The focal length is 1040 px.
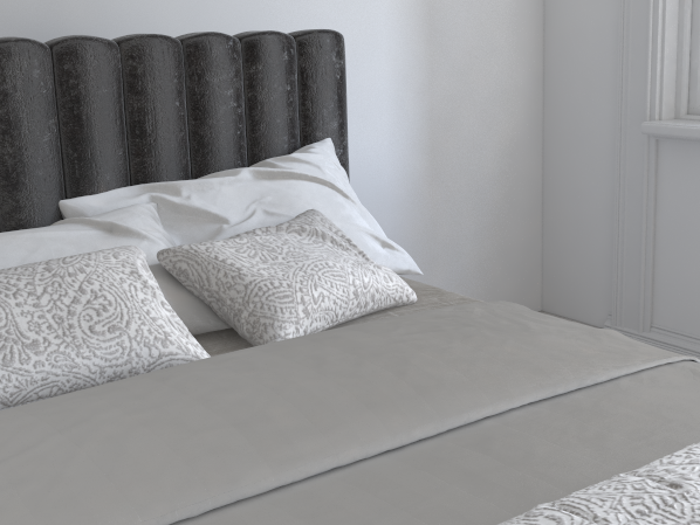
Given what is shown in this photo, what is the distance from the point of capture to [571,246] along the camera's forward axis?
13.4 feet

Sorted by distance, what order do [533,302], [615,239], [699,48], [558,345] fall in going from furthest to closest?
[533,302] → [615,239] → [699,48] → [558,345]

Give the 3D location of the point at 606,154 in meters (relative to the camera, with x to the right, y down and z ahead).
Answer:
(0.96, -0.40, 3.84)

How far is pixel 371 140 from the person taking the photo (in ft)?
12.0

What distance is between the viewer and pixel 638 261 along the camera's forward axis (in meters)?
3.77

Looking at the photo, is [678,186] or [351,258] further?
[678,186]

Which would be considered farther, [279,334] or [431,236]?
[431,236]

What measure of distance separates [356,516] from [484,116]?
9.05ft

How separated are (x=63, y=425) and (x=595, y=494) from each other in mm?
807

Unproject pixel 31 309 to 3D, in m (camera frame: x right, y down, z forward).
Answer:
(-0.58, 0.09, 1.92)

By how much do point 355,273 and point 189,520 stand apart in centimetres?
99

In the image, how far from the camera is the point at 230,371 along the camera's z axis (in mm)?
1766

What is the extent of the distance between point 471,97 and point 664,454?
253cm

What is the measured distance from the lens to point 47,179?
253cm

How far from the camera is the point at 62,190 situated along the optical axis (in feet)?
8.42

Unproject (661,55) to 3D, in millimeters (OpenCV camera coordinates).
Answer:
(1086, -722, 3564)

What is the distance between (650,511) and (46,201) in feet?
5.77

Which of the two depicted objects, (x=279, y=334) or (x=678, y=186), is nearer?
(x=279, y=334)

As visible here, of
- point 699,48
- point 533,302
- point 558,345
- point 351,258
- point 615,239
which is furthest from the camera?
point 533,302

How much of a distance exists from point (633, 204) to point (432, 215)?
2.42ft

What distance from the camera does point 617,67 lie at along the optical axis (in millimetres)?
3736

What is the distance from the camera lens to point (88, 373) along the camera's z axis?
1890 millimetres

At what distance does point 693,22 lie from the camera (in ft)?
11.6
